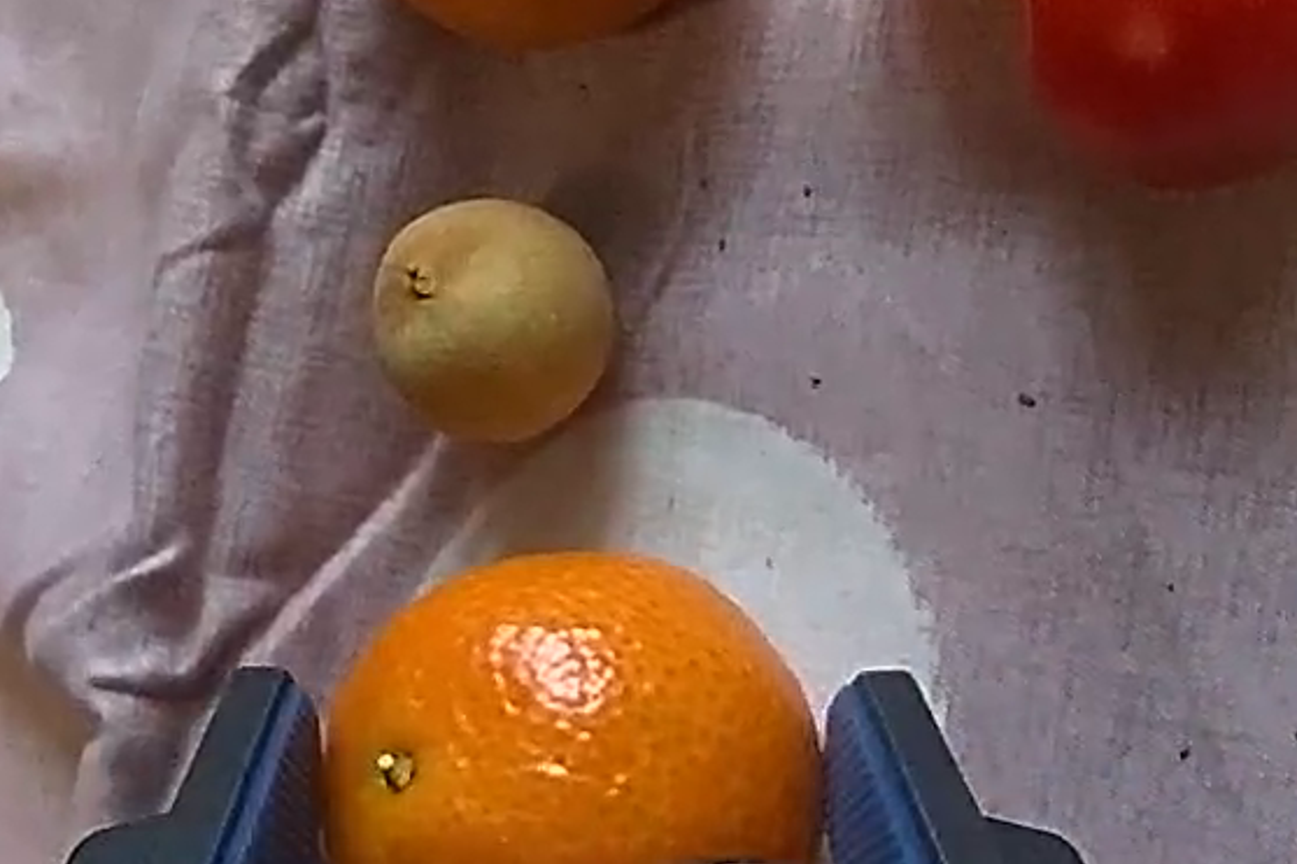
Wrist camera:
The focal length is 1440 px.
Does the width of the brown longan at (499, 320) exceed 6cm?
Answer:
No.
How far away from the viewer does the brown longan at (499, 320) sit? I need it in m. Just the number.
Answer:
0.140
